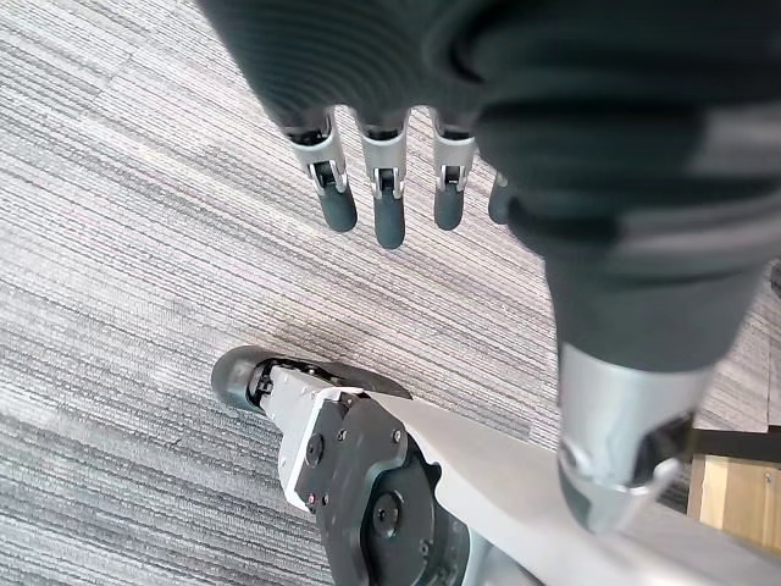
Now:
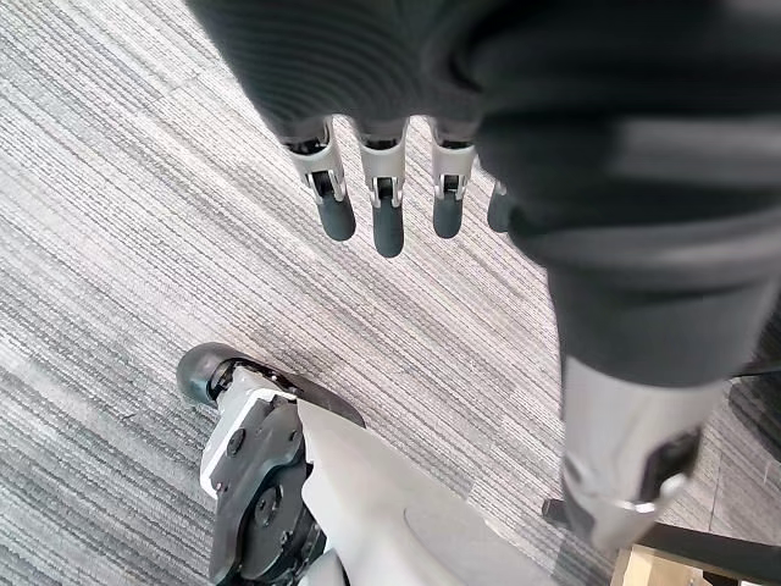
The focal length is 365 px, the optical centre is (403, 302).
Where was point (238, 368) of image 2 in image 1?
[274, 368]
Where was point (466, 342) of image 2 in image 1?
[494, 287]
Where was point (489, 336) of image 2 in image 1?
[517, 275]
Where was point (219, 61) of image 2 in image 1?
[150, 33]
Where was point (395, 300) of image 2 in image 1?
[411, 261]
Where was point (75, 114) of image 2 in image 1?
[13, 136]
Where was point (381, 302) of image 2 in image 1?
[397, 266]
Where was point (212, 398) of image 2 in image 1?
[255, 404]
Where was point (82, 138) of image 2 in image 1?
[30, 162]
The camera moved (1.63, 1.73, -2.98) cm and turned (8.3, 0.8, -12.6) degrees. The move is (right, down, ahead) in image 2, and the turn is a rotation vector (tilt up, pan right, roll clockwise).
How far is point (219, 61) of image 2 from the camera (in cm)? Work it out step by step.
Match in image 1: (150, 33)
Lens distortion: small
Without the rotation = (150, 33) rotated by (-8.3, -0.8, 12.6) degrees = (221, 62)
Disparity in x = 221 - 219 = 2 px, too small to triangulate
Estimated depth ≈ 44.0 cm
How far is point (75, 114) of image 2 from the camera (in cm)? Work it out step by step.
Match in image 1: (13, 136)
Lens distortion: too large to triangulate
Estimated depth ≈ 37.5 cm
